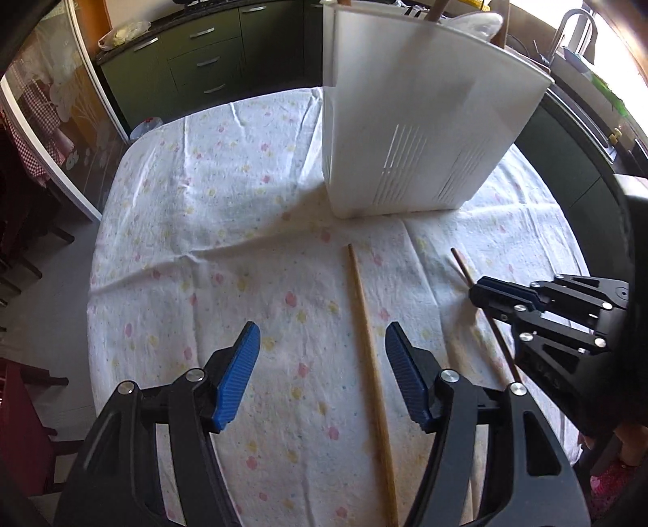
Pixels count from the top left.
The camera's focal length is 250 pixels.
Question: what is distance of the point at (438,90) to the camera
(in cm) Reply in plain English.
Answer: The depth of the point at (438,90) is 9 cm.

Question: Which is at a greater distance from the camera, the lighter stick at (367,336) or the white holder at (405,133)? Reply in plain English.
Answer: Of the lighter stick at (367,336) and the white holder at (405,133), the one sitting further away is the lighter stick.

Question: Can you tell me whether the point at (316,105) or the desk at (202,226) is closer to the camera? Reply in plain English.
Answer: Of the two, the point at (316,105) and the desk at (202,226), the one nearest the camera is the desk at (202,226).

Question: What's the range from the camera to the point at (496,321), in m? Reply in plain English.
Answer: Looking through the camera, the point at (496,321) is about 0.17 m away.

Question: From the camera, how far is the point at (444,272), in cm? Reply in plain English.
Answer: The point at (444,272) has a depth from the camera of 19 cm.

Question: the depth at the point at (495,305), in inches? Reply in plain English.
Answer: Measured from the camera, the point at (495,305) is 6 in away.

